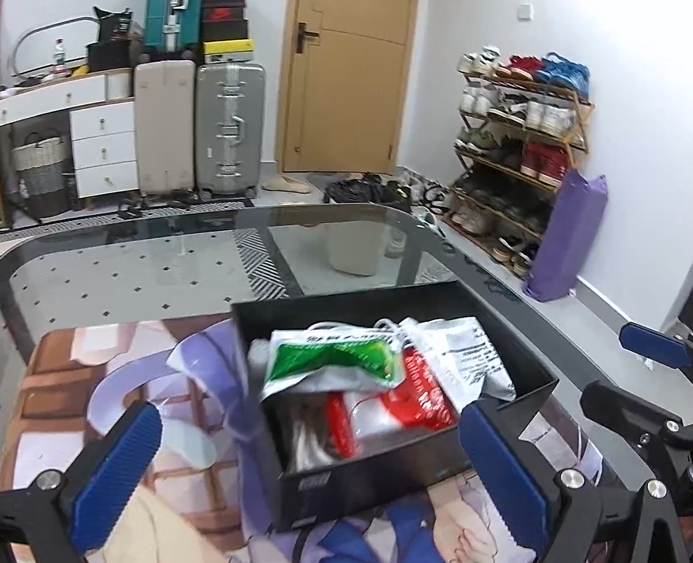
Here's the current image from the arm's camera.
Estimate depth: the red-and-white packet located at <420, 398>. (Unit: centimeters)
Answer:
17.3
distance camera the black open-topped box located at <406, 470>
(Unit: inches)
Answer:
6.2
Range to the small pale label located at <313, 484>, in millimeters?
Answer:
129
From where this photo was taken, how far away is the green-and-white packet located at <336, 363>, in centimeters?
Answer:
17.3
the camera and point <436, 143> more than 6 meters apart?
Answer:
No
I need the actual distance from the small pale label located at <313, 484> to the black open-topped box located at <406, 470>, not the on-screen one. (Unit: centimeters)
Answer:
5.3
